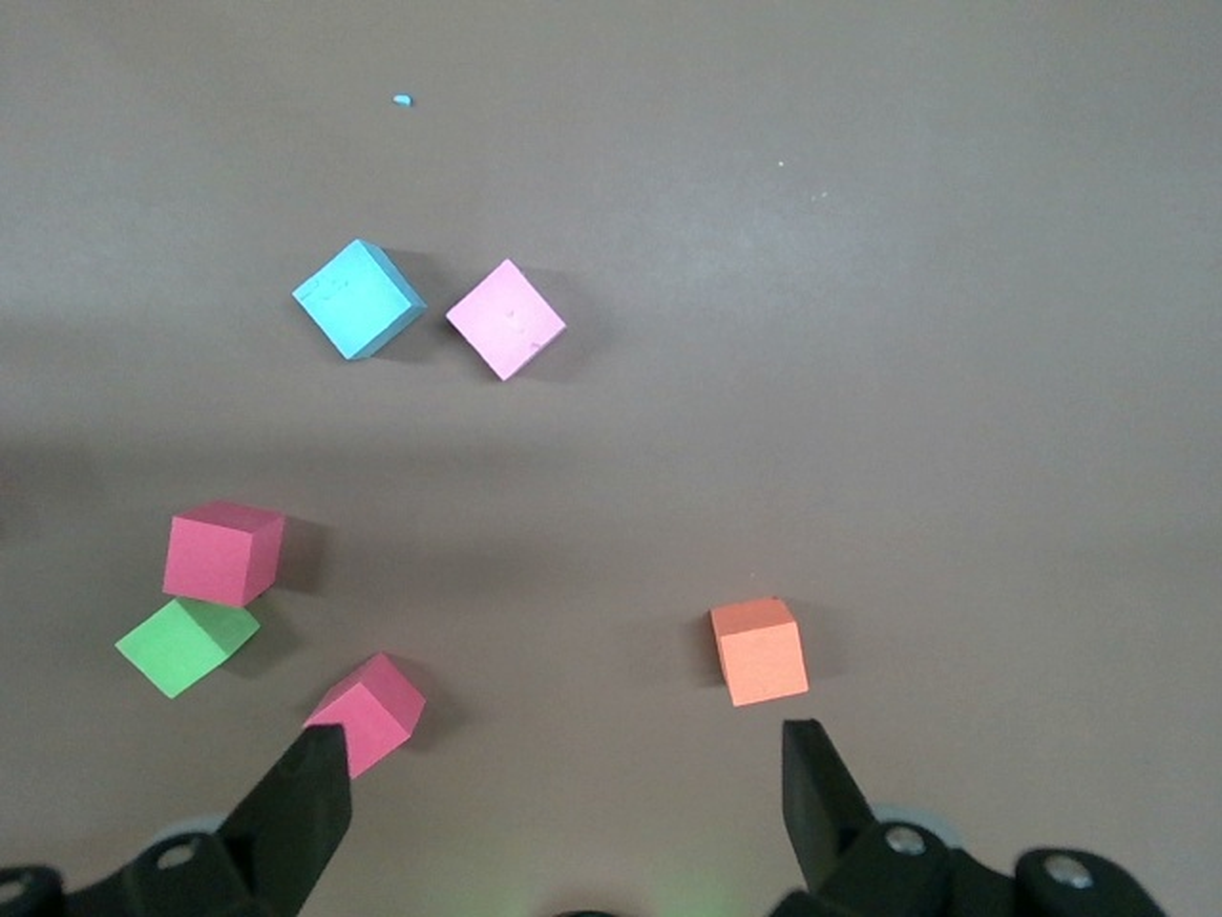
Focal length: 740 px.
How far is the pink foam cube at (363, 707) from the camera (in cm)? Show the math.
Actual span: about 6.5 cm
Opposite edges: (342, 682), (395, 747)
Apparent span = sqrt((395 - 342)^2 + (747 - 682)^2) = 84 px
Depth = focal length * actual span / apparent span = 740 * 6.5 / 84 = 57.3 cm
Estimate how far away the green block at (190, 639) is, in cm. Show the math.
Actual span: about 5.9 cm
Opposite edges: (165, 606), (213, 670)
Apparent span = sqrt((213 - 165)^2 + (670 - 606)^2) = 80 px
Depth = focal length * actual span / apparent span = 740 * 5.9 / 80 = 54.6 cm
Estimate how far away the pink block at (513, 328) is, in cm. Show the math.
Actual span: about 6.1 cm
Opposite edges: (477, 287), (535, 353)
Apparent span = sqrt((535 - 477)^2 + (353 - 287)^2) = 88 px
Depth = focal length * actual span / apparent span = 740 * 6.1 / 88 = 51.3 cm
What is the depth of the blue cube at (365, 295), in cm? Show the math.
Actual span: about 6.7 cm
Opposite edges: (323, 331), (396, 270)
Apparent span = sqrt((396 - 323)^2 + (331 - 270)^2) = 95 px
Depth = focal length * actual span / apparent span = 740 * 6.7 / 95 = 52.2 cm
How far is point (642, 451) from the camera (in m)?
0.596
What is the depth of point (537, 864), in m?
0.660
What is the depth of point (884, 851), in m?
0.102
